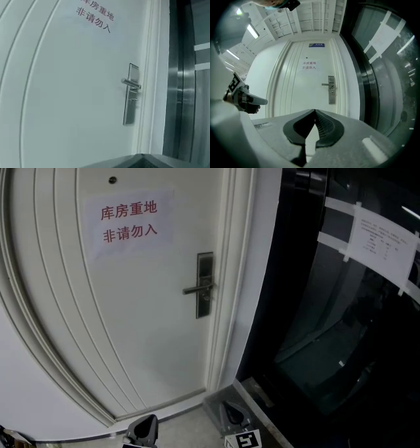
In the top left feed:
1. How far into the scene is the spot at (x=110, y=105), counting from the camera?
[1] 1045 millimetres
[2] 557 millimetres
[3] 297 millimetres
2
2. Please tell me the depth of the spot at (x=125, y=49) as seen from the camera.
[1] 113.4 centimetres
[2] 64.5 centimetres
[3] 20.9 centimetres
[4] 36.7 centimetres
2
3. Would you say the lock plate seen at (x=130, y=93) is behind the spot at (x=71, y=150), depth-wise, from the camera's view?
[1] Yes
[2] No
1
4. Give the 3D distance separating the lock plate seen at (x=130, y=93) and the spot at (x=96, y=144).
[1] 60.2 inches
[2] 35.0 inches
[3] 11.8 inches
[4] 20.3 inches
3
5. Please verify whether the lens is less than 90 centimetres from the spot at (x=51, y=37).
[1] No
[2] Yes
2
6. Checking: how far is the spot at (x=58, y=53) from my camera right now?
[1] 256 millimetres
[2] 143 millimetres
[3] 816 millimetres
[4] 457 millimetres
4
